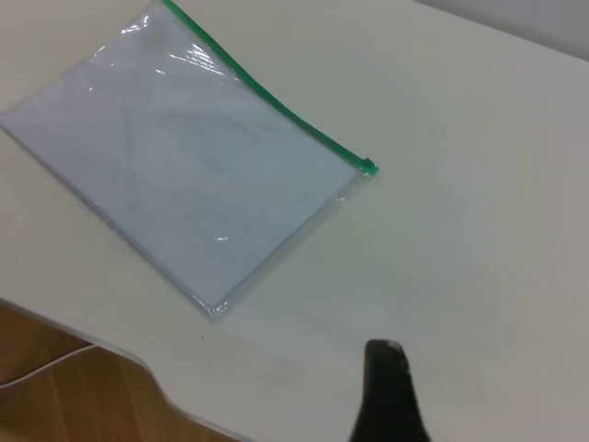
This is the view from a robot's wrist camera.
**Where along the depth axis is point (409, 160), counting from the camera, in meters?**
0.595m, roughly.

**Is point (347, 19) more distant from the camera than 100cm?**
No

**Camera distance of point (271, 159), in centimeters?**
I'd estimate 57.5cm.

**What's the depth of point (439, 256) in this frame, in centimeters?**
53.8cm.

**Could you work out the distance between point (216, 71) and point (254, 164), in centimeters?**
Roughly 13.3cm.

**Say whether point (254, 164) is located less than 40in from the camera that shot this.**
Yes

